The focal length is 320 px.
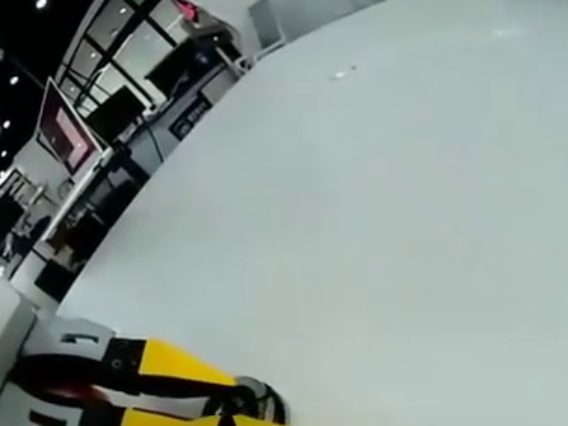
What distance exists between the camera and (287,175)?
304 millimetres

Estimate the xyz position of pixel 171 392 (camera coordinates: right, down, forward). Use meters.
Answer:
(-0.052, 0.086, 0.130)

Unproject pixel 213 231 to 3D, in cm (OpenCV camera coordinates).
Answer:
(-6.8, 1.8, 30.7)

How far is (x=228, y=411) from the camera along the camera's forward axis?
124mm

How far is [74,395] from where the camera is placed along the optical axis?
0.13m

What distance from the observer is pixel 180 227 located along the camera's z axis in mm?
367

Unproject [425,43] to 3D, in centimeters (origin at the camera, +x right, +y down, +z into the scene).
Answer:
(20.7, -24.3, 37.7)

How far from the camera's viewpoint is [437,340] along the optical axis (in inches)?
4.81

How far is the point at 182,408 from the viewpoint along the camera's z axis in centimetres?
16.2

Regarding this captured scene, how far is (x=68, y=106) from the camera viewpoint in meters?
0.57

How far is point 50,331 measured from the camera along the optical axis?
0.445 ft

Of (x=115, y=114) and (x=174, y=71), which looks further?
(x=174, y=71)

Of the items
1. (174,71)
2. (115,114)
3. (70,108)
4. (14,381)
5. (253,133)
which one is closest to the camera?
(14,381)

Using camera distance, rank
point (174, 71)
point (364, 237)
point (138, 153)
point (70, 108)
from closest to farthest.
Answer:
point (364, 237)
point (70, 108)
point (138, 153)
point (174, 71)

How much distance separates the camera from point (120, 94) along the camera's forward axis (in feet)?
7.73

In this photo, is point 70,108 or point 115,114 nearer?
point 70,108

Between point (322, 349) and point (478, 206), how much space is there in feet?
0.39

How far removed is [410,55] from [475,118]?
8.22 inches

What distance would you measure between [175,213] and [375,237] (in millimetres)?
296

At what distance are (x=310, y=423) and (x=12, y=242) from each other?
3947 mm

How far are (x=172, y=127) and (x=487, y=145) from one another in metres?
2.03

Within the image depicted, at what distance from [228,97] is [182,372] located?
809 millimetres
